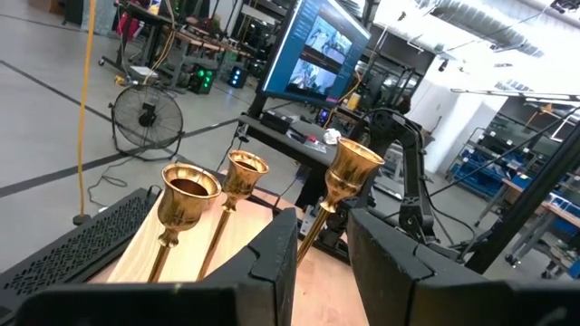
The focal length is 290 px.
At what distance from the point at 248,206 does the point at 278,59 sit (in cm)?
62.4

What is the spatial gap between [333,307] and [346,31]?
3.485ft

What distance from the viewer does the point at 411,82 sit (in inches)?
207.42

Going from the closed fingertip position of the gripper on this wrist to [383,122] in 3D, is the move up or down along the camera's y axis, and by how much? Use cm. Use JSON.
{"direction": "up", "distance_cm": 12.4}

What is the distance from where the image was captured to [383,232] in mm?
82

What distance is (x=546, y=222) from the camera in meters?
3.595

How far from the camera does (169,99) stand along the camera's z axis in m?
2.407

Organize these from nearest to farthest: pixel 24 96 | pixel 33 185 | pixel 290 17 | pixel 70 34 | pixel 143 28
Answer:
pixel 290 17 → pixel 33 185 → pixel 24 96 → pixel 143 28 → pixel 70 34

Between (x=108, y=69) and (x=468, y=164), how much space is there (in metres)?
5.975

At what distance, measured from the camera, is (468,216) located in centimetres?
465.2

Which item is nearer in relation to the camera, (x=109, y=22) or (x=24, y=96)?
(x=24, y=96)

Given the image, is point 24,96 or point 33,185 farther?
point 24,96

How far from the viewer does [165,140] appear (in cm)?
249.2

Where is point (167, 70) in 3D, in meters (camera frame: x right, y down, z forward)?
(-1.809, -1.388, 4.227)

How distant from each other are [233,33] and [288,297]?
224.72 inches

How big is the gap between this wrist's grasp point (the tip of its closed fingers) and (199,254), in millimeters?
321

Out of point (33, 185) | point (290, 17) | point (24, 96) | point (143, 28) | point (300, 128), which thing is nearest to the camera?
point (290, 17)

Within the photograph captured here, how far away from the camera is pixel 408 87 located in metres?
5.256

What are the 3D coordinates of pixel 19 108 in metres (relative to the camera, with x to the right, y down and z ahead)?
(-2.145, -0.456, 2.287)

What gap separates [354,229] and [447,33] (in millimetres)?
5862

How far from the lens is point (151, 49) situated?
392.0 centimetres

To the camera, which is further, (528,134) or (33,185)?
(528,134)

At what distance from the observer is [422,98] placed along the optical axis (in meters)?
5.324

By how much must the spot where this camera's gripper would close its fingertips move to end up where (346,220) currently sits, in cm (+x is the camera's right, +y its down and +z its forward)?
(13.3, 12.4, 66.5)

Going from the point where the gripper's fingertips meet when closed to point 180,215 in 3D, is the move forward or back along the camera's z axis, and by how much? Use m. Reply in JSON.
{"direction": "forward", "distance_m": 0.042}

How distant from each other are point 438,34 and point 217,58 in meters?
3.825

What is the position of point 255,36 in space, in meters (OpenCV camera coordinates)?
(-0.656, -2.285, 5.165)
